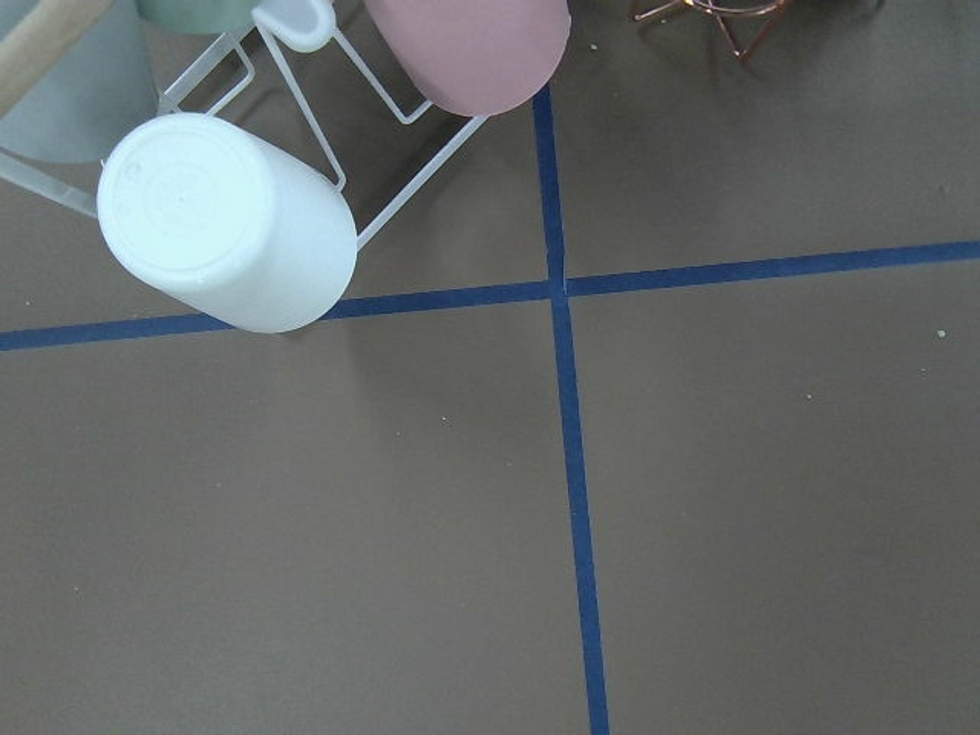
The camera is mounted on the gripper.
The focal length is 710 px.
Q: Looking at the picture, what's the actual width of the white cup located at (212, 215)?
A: 0.06 m
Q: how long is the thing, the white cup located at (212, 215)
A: 0.10 m
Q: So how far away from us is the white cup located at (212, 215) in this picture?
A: 0.22 m
